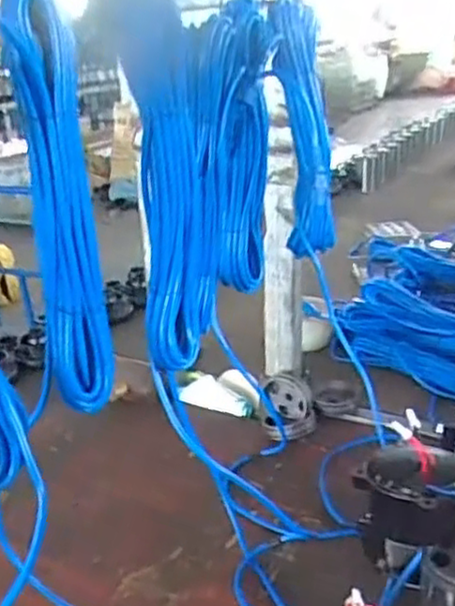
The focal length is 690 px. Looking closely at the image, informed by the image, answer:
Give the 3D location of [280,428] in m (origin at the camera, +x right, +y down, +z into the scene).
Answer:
(0.088, 0.208, 1.141)

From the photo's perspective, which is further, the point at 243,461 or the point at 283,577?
the point at 243,461

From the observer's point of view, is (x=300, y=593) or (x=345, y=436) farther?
(x=345, y=436)

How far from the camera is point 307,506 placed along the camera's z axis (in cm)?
106.7

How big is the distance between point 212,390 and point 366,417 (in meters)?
0.29

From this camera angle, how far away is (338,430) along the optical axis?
1.24m

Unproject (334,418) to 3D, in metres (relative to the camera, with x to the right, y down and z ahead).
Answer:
(0.191, 0.208, 1.253)

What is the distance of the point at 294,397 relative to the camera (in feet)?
4.02

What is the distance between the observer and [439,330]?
143.9cm

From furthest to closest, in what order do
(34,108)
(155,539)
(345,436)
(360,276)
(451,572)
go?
(360,276)
(345,436)
(155,539)
(451,572)
(34,108)

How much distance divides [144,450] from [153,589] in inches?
14.96

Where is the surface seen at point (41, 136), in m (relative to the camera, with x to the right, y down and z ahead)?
(-0.144, -0.129, 0.541)

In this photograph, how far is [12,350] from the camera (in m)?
1.58

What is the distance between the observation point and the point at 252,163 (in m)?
0.90

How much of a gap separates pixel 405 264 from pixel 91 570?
105.6cm

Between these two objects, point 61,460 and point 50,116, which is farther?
point 61,460

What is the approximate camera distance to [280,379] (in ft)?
3.99

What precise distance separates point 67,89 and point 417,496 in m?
0.49

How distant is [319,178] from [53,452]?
709 millimetres

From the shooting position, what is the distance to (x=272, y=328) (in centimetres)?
121.2

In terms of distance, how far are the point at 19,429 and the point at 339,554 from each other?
0.55 meters

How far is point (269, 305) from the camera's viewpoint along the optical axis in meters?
1.21

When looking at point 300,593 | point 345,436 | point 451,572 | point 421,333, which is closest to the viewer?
point 451,572
